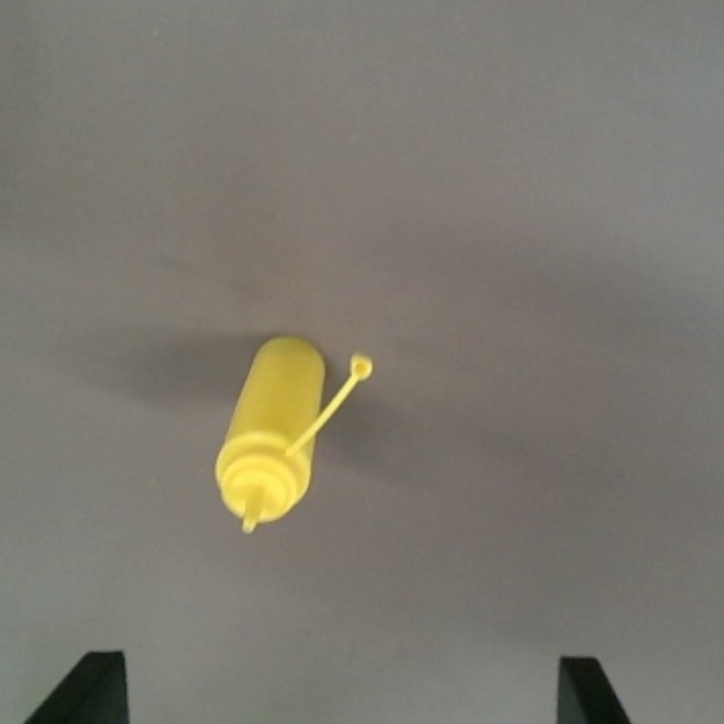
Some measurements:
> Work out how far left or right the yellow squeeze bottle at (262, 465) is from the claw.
left by 5.4cm
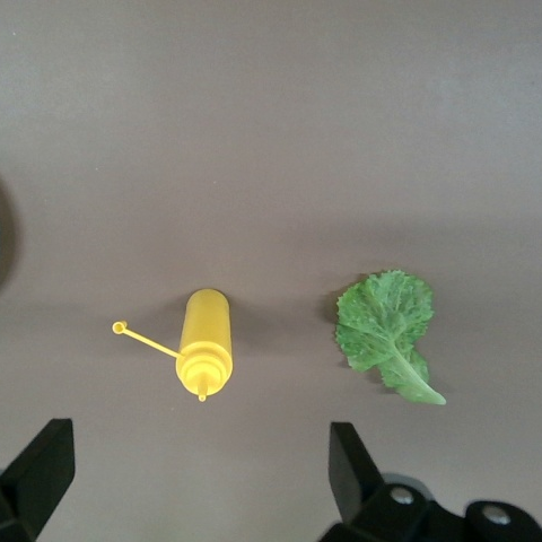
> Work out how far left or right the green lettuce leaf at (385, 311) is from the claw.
right by 18.0cm
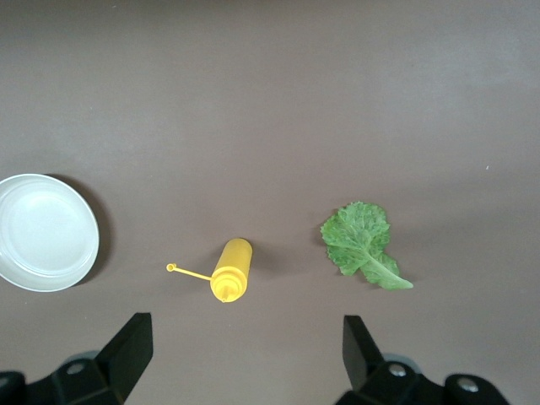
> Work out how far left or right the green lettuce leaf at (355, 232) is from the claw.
right by 14.9cm
